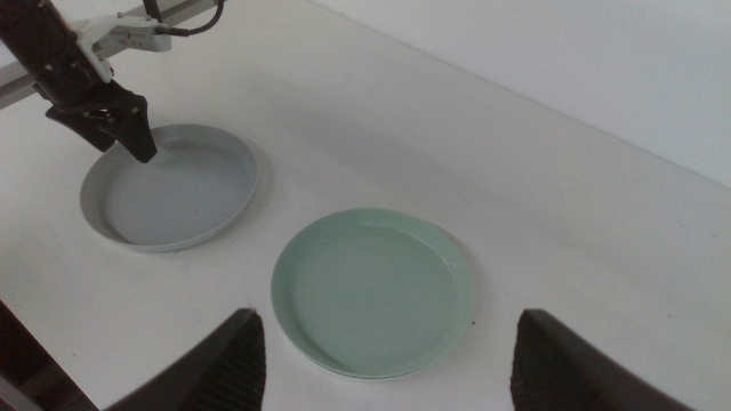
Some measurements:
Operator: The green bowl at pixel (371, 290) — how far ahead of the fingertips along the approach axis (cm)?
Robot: 33.1
